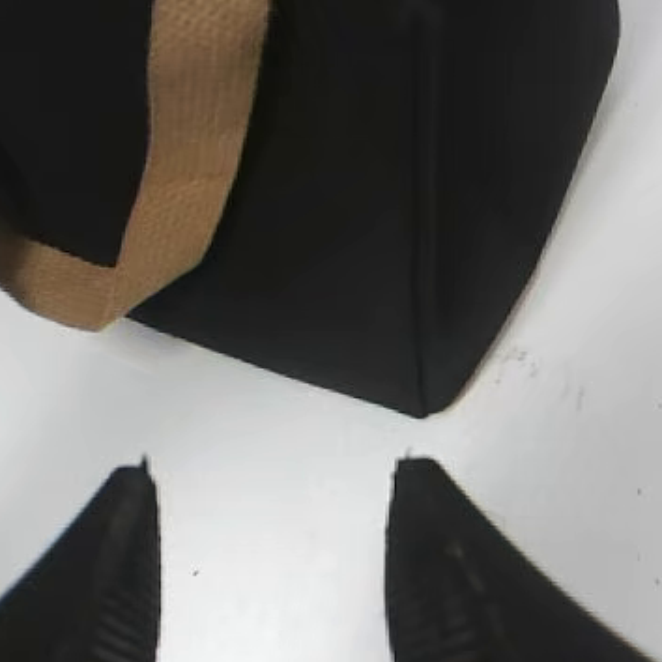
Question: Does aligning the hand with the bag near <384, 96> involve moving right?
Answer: yes

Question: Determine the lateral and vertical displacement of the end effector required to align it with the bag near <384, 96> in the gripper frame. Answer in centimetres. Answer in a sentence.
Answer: In gripper coordinates, pointing the fingers straight at the bag near <384, 96> calls for a shift of 3 cm to the right and 4 cm up.

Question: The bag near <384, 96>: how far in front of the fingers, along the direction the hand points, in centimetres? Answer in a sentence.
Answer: The along-axis distance from the fingertips to the bag near <384, 96> works out to 10 cm.

